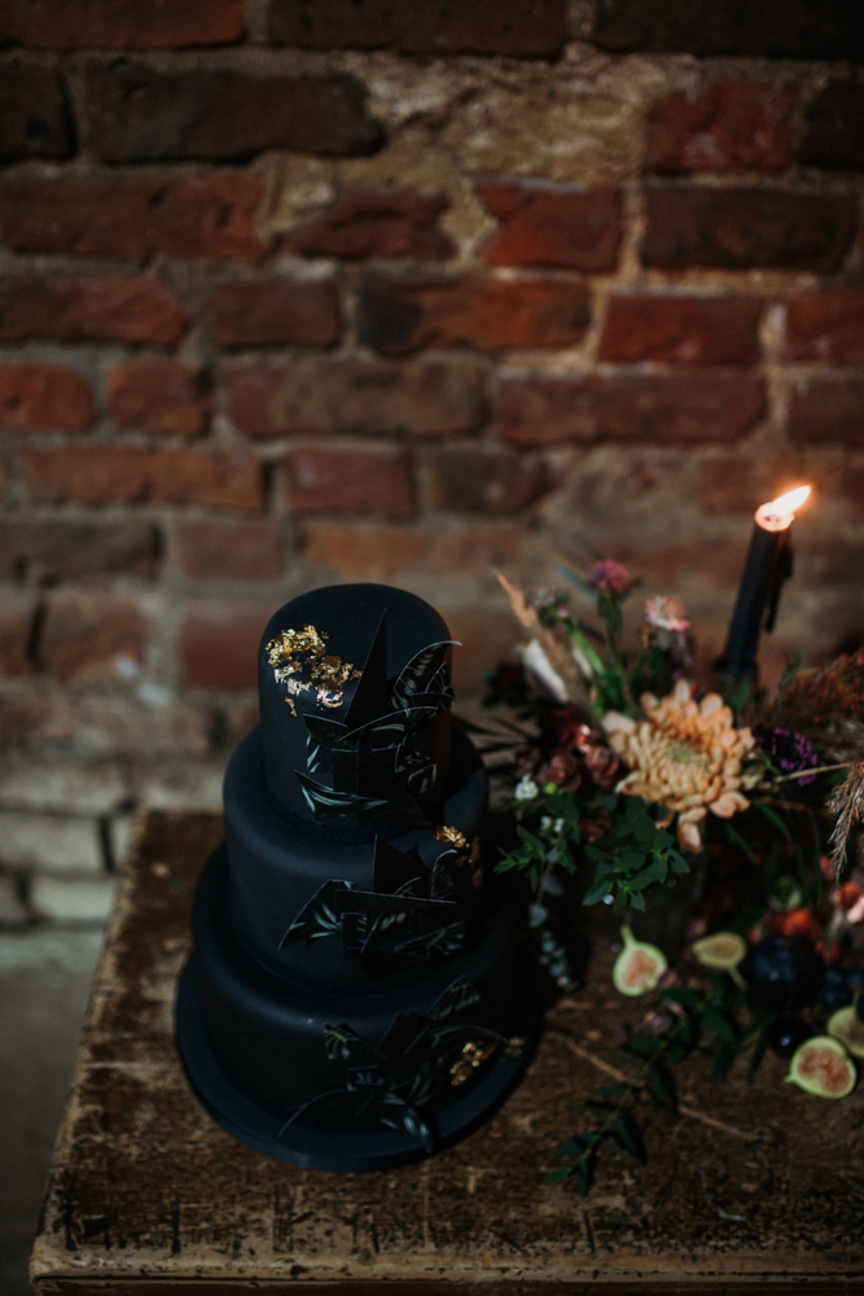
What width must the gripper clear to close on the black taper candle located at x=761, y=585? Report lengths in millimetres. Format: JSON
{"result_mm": 25}
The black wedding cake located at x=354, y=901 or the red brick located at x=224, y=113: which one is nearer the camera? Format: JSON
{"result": "black wedding cake"}
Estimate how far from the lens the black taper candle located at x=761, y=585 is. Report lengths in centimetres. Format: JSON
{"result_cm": 78.8}
